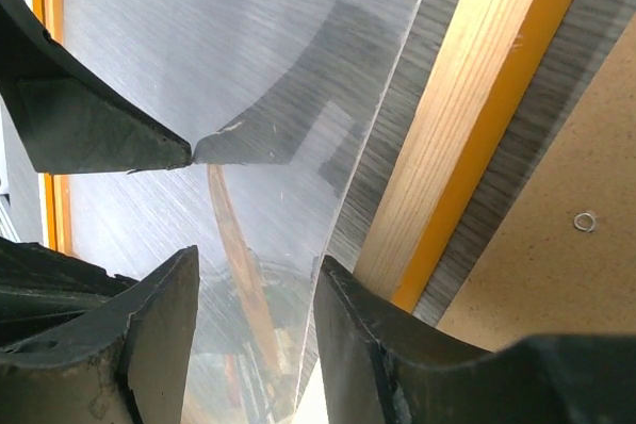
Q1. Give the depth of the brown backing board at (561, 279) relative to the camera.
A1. Approximately 10.9 cm

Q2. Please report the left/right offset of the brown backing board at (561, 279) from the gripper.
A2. 7.5 cm to the right

